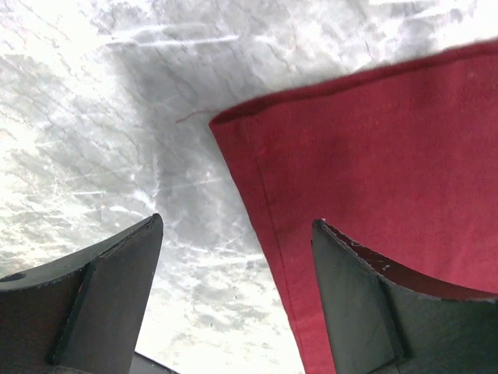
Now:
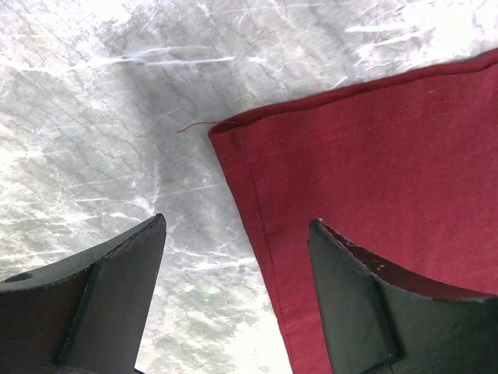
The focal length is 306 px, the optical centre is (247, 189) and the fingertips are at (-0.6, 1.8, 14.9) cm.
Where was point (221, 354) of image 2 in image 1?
[230, 346]
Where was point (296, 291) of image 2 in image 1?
[307, 288]
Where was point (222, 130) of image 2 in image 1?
[225, 121]
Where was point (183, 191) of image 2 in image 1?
[185, 184]
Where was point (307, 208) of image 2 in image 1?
[321, 205]
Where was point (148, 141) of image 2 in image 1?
[145, 131]
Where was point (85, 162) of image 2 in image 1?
[79, 154]
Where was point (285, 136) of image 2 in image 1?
[296, 127]
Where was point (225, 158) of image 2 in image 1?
[229, 151]
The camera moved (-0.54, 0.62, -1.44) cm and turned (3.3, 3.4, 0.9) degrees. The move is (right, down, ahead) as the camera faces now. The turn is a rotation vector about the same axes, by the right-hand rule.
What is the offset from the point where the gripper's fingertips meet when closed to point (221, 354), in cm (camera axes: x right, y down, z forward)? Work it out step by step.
Match in image 1: (230, 346)
Lens distortion: small
Corrected for the turn = (230, 346) rotated by (-3.3, -3.4, -0.9) degrees = (214, 370)
Parallax in y = 370 - 354 = 16 px
Pixels from centre = 370 - 189 = 181 px
Depth = (focal length · move down - pixels from centre · move ahead) / parallax = (306 · 0.62 - 181 · (-1.44)) / 16 = (189.72 - (-260.64)) / 16 = 450.36 / 16 = 28.1 cm
Right of the camera ≈ -2.5 cm
Down from the camera ≈ 15.3 cm
Offset = (right, down, depth) - fingertips = (-2.5, 15.3, 28.1) - (-0.6, 1.8, 14.9) = (-1.9, 13.5, 13.2) cm
Between the fingers? no
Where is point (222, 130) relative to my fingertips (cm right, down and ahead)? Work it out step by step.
Match in image 1: (225, 121)
Lens distortion: small
Corrected for the turn = (225, 121) rotated by (-3.3, -3.4, -0.9) degrees = (206, 139)
Parallax in x = 206 - 222 = -16 px
Pixels from centre = 206 - 247 = -41 px
Depth = (focal length · move right - pixels from centre · move ahead) / parallax = (306 · (-0.54) - (-41) · (-1.44)) / (-16) = (-165.24 - 59.04) / (-16) = -224.28 / (-16) = 14.0 cm
Right of the camera = (x - centre x) · depth / focal length = (222 - 247) · 14.0 / 306 = -1.1 cm
Down from the camera = (y - centre y) · depth / focal length = (130 - 189) · 14.0 / 306 = -2.7 cm
Offset = (right, down, depth) - fingertips = (-1.1, -2.7, 14.0) - (-0.6, 1.8, 14.9) = (-0.5, -4.5, -0.9) cm
Between the fingers? no
